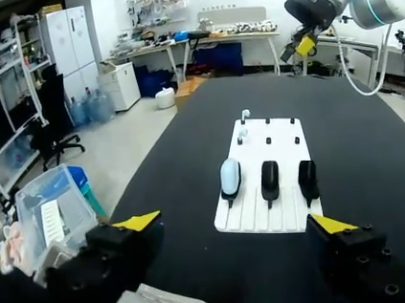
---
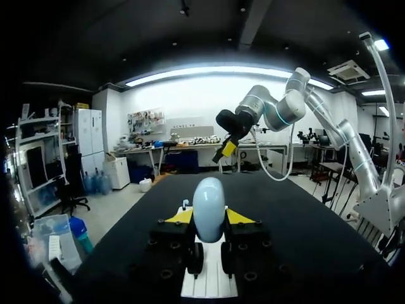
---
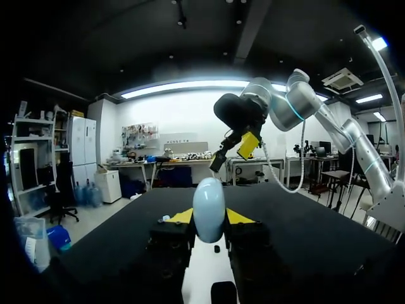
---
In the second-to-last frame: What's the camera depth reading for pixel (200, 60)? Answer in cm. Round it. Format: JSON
{"result_cm": 244}
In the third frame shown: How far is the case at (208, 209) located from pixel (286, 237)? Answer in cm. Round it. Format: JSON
{"result_cm": 25}
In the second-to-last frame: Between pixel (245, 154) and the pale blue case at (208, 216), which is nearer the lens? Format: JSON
{"result": "pale blue case at (208, 216)"}
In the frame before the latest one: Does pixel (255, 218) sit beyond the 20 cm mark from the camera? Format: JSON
{"result": true}
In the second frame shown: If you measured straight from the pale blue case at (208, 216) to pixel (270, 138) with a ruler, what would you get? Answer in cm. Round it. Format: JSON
{"result_cm": 321}
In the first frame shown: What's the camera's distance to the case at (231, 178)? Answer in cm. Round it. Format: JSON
{"result_cm": 28}
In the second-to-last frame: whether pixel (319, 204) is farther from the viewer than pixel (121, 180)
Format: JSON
{"result": false}
